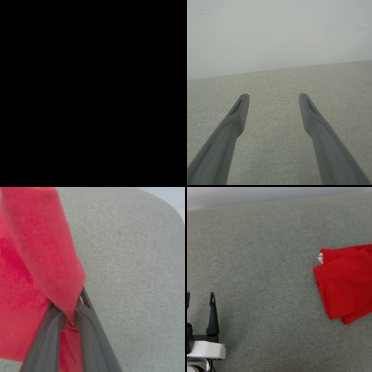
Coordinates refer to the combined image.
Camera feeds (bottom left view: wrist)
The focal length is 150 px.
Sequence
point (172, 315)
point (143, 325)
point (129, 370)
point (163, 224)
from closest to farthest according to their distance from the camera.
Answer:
1. point (129, 370)
2. point (143, 325)
3. point (172, 315)
4. point (163, 224)

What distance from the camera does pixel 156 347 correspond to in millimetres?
239

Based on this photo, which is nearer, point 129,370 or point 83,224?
point 129,370

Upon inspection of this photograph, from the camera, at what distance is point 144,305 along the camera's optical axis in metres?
0.25

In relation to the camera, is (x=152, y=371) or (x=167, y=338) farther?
(x=167, y=338)

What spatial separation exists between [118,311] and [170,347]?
10.3 cm

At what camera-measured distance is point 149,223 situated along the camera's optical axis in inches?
12.19

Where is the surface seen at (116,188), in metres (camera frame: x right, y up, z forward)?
(0.050, 0.192, 0.318)

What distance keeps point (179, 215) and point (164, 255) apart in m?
0.14

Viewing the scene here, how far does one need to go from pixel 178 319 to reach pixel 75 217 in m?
0.24

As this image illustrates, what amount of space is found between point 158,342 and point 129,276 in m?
0.11

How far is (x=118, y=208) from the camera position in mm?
293

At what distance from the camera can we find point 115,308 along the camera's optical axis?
0.755 ft

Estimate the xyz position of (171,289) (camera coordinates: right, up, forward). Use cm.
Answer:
(13.7, -1.9, 28.0)

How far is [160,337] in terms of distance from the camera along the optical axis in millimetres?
246

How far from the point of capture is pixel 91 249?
0.793 feet

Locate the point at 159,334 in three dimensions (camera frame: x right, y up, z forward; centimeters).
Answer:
(10.3, -8.5, 24.7)

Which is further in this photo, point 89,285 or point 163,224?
point 163,224

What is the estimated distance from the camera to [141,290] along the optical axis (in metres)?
0.26

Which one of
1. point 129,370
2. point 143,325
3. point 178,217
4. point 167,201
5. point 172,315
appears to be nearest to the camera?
point 129,370

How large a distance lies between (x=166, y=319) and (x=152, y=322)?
0.097 ft

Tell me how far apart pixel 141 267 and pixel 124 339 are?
4.86 inches

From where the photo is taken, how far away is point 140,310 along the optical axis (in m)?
0.24
